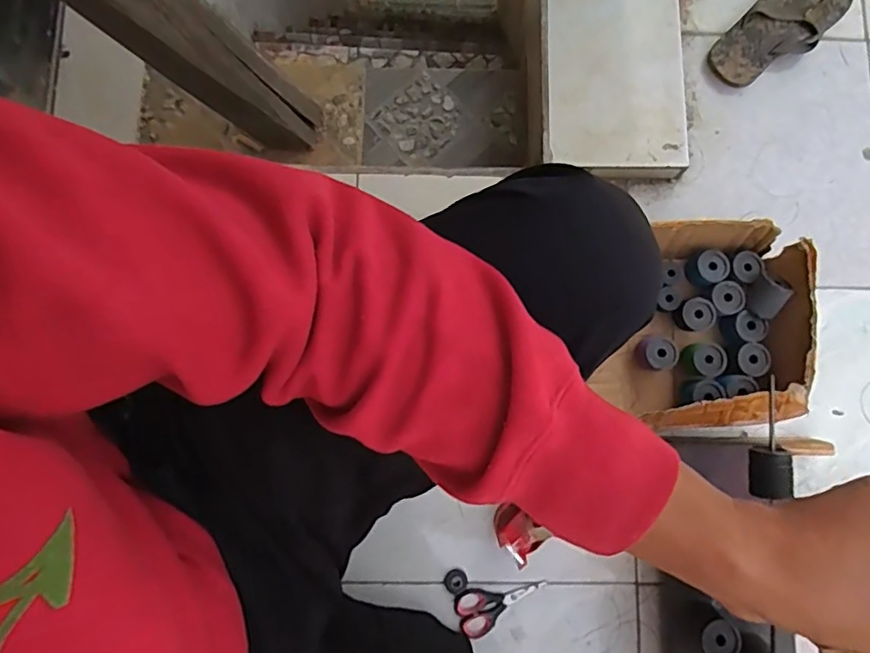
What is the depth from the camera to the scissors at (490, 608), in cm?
73.9
